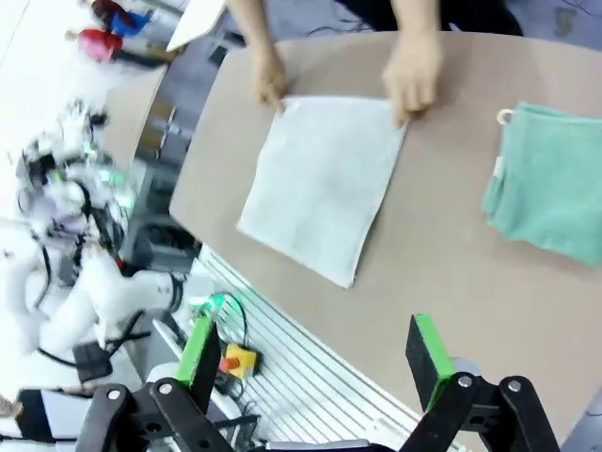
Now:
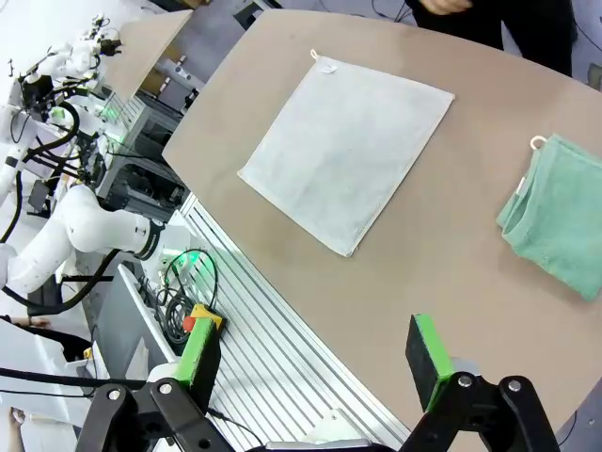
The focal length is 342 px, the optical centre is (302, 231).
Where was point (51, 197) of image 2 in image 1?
[78, 267]
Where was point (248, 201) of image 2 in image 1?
[252, 242]
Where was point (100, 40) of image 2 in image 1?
[87, 118]
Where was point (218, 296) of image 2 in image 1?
[249, 332]
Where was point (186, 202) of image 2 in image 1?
[202, 252]
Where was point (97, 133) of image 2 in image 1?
[108, 201]
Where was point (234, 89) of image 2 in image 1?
[218, 137]
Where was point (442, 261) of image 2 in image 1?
[437, 261]
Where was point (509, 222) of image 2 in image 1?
[493, 207]
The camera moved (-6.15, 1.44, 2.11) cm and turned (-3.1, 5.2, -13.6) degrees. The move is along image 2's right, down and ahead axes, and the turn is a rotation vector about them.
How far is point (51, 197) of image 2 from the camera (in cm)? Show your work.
Match in image 1: (78, 267)
Lens distortion: too large to triangulate
Estimated depth ≈ 231.8 cm
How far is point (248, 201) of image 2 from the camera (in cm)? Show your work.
Match in image 1: (252, 242)
Lens distortion: small
Corrected for the turn = (252, 242) rotated by (3.1, -5.2, 13.6) degrees = (221, 208)
Disparity in x = 221 - 248 = -27 px
Pixels from centre = 221 - 302 = -81 px
Depth = (focal length · move right - pixels from centre · move ahead) / disparity = (342 · (-6.15) - (-81) · 2.11) / (-27) = (-2103.3 - (-170.91)) / (-27) = -1932.39 / (-27) = 71.6 cm
